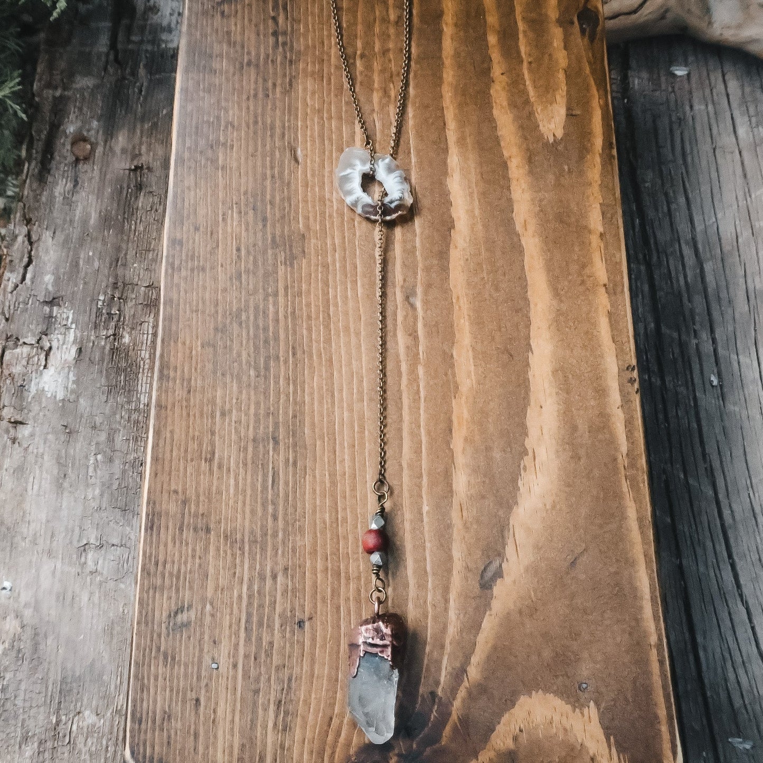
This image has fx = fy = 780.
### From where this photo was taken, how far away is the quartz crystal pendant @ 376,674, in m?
I'd estimate 0.228 m.

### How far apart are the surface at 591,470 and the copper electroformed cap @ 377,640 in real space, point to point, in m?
About 0.082 m, straight-line.

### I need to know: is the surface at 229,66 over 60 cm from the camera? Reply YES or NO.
NO

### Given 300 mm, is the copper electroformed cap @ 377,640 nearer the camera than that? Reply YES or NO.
YES

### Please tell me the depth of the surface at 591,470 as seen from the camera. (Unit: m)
Approximately 0.239 m.

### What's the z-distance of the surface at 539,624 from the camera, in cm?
Depth: 23.3 cm.

